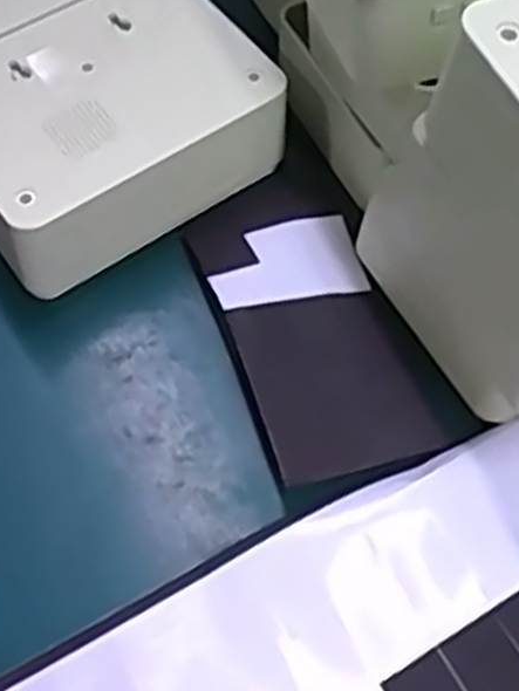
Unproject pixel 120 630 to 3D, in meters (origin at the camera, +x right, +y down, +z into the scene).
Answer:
(-0.050, 0.099, 0.347)

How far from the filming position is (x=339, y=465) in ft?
1.22

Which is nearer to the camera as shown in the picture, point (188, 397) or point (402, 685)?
point (402, 685)

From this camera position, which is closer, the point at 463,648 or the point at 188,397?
the point at 463,648

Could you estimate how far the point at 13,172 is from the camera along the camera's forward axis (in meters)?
0.37

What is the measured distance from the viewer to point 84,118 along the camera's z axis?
39.0 centimetres

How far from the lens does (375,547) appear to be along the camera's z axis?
0.37 meters

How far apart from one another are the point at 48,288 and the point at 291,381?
115 millimetres

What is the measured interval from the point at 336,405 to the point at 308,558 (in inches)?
2.28

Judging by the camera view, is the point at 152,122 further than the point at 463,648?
Yes

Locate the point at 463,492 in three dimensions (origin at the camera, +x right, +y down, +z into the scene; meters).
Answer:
(0.077, 0.055, 0.371)

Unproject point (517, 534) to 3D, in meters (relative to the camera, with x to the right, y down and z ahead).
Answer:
(0.096, 0.070, 0.370)

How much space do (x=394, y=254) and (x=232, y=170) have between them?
8.5 cm

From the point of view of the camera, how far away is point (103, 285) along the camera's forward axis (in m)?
0.42

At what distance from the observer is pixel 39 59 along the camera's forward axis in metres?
0.40

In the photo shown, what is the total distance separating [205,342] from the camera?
1.325 feet

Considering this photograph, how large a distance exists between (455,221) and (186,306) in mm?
126

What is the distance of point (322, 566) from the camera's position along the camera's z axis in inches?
14.35

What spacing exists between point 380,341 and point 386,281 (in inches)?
1.09

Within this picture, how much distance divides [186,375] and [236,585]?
0.292 feet

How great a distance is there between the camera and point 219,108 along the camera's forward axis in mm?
392
